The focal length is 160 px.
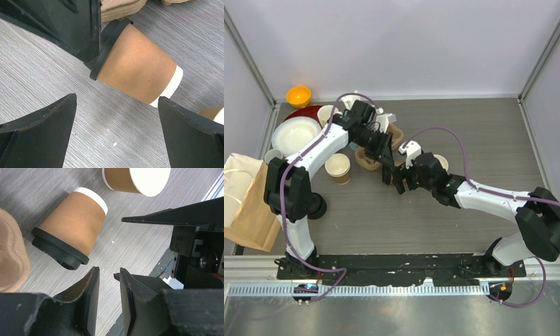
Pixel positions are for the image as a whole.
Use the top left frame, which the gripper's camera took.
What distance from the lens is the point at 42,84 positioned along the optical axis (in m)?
0.263

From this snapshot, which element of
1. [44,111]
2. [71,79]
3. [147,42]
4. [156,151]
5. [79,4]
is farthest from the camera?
[71,79]

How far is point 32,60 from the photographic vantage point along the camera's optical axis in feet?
0.887

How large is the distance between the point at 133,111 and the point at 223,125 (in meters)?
0.164

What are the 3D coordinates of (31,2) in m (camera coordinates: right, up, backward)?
(-0.038, 0.038, -0.076)

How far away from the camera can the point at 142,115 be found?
23.8cm

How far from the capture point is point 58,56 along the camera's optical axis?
0.266 metres

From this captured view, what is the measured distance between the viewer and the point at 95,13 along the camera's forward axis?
8.2 centimetres

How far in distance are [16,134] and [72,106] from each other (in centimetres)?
7.5

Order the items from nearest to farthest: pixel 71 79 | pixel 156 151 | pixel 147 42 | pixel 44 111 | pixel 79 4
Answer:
pixel 79 4
pixel 44 111
pixel 147 42
pixel 156 151
pixel 71 79

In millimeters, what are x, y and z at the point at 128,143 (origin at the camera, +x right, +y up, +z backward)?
(24, -87, -236)

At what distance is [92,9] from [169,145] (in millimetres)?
104

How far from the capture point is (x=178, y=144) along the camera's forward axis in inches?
3.90

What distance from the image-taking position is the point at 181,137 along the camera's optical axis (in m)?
0.094

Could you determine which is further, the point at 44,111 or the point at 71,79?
the point at 71,79

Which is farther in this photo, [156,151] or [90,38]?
[156,151]

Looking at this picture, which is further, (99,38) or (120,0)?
(120,0)

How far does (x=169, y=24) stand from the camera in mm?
250

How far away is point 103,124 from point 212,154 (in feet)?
0.628

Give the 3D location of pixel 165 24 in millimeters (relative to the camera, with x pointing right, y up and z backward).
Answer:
(86, 94, -251)

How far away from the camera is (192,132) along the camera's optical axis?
8.0 centimetres

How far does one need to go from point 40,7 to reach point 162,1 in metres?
0.225
